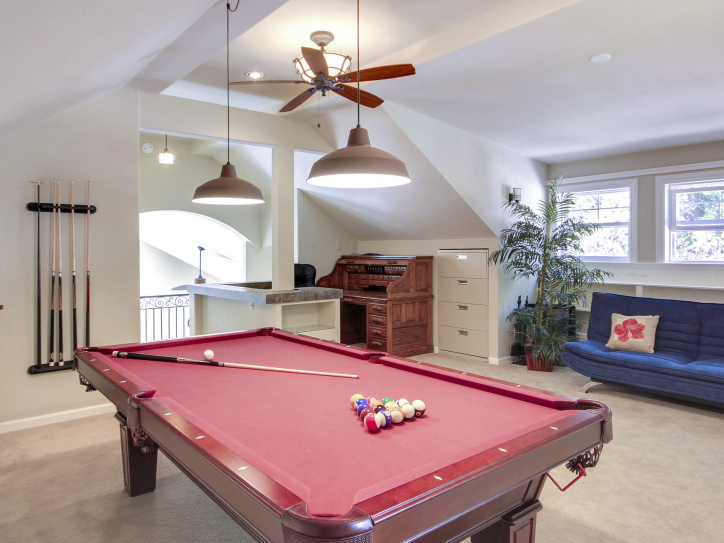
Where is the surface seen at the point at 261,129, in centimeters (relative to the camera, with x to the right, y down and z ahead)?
(-96, -135, 478)

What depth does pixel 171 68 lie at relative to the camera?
3.45 m

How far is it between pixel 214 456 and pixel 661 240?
228 inches

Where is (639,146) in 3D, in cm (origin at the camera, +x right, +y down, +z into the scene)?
(293, -132, 560)

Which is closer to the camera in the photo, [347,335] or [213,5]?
[213,5]

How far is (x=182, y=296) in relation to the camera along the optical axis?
295 inches

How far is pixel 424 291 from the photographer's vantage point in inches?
246

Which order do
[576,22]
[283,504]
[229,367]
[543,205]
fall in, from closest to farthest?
[283,504]
[229,367]
[576,22]
[543,205]

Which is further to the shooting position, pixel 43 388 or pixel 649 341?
pixel 649 341

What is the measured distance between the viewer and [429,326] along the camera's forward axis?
20.8 ft

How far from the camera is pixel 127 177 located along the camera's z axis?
387cm

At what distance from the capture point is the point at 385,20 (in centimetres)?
309

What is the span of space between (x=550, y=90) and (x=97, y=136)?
3.44 meters

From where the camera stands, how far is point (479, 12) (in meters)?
3.09

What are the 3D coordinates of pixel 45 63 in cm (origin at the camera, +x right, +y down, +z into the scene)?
(-129, -85, 199)

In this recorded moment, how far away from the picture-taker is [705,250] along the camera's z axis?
5504 millimetres

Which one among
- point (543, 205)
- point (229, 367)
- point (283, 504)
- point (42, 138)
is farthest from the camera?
point (543, 205)

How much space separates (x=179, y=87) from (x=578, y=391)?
4.32 meters

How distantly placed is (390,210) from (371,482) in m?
5.27

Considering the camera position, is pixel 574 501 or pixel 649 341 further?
pixel 649 341

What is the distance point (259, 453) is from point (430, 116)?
416 cm

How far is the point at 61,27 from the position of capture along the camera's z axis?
1664 millimetres

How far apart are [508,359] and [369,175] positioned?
4.32 m
